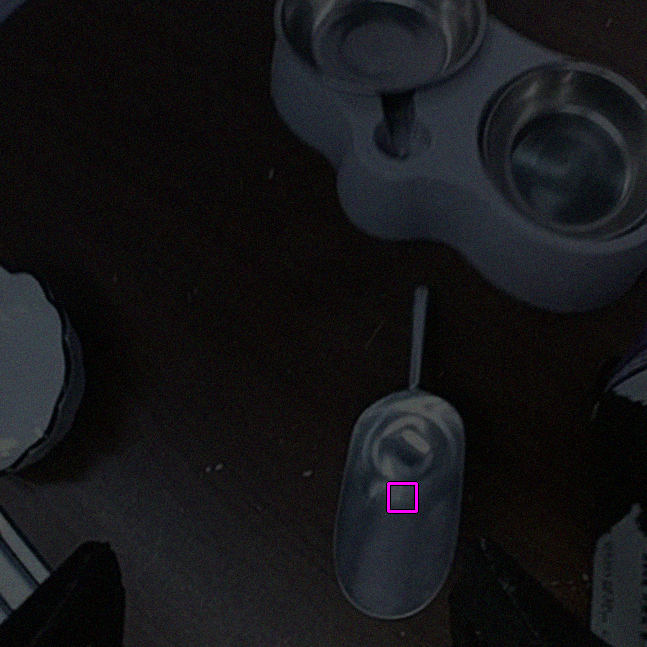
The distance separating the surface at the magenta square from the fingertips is 0.187 m.
